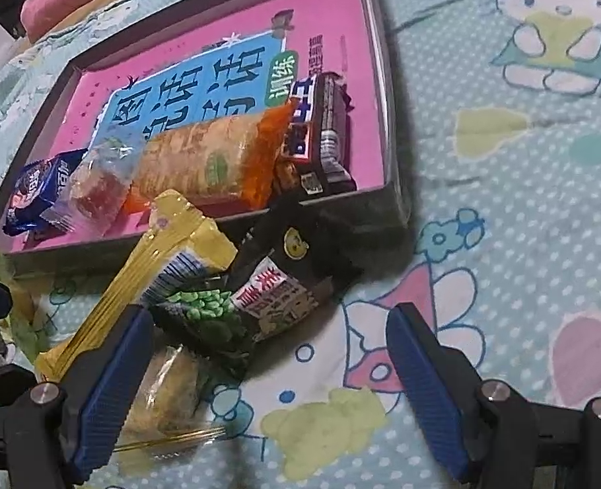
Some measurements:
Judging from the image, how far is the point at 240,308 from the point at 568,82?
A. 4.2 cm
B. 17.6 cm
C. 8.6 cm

B.

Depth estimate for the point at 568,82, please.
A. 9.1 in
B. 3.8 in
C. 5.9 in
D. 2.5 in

C.

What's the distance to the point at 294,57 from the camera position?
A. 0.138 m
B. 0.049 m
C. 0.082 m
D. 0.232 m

D.

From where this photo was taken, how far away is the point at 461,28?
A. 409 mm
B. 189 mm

B.

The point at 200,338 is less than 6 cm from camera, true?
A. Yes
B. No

B.

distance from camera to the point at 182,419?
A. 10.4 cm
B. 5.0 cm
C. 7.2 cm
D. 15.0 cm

D.

